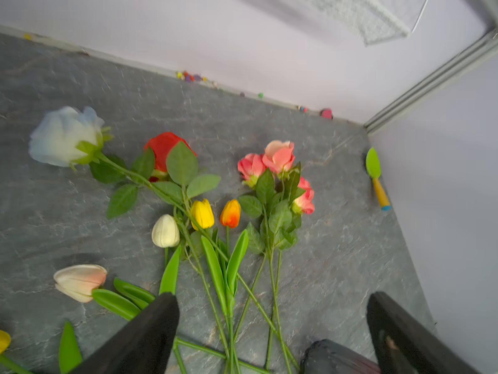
How wide do my fingers need to spread to hold the pinkish-red bloom at column 278, row 157?

about 6.4 centimeters

Which has the larger depth value, the orange tulip at column 230, row 214 or the pinkish-red bloom at column 278, row 157?

the pinkish-red bloom

